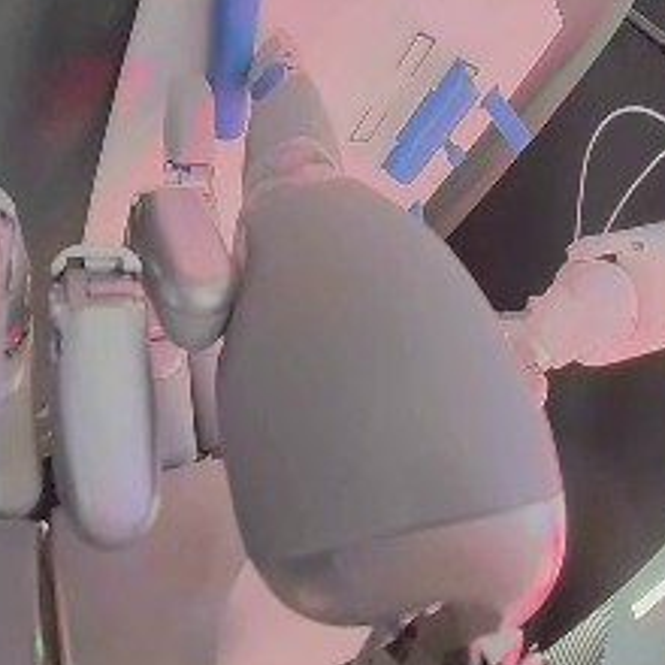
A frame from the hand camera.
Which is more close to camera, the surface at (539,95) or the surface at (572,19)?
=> surface at (572,19)
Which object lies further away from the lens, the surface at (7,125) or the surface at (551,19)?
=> surface at (551,19)
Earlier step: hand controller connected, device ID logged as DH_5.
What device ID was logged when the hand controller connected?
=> The logged device ID was DH_5.
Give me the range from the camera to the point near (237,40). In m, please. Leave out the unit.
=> 0.10
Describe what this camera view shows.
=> A grey robotic hand with jointed fingers reaches over a pale pinkish board with several blue pieces on it, with a light-coloured mechanical part and thin white cables off to the right.
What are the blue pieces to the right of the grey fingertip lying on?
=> a pale pinkish board
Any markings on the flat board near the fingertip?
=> Yes, there are thin dark rectangular outlines on it.
